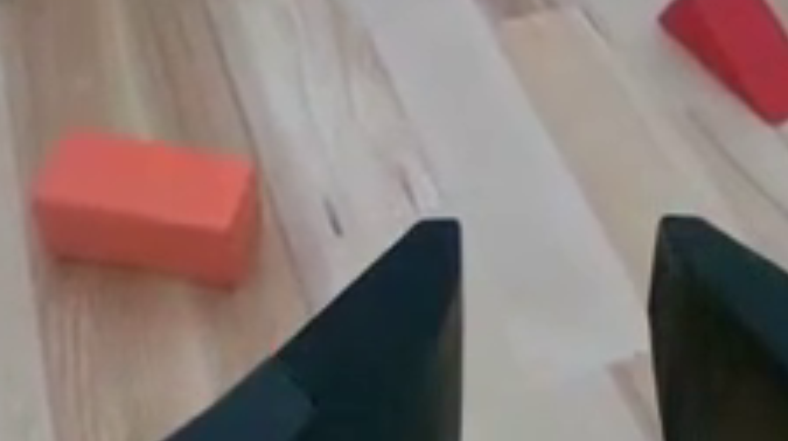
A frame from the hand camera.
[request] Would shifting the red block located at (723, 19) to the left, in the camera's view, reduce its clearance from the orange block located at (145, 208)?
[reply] yes
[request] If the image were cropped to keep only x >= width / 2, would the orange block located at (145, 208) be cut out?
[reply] yes
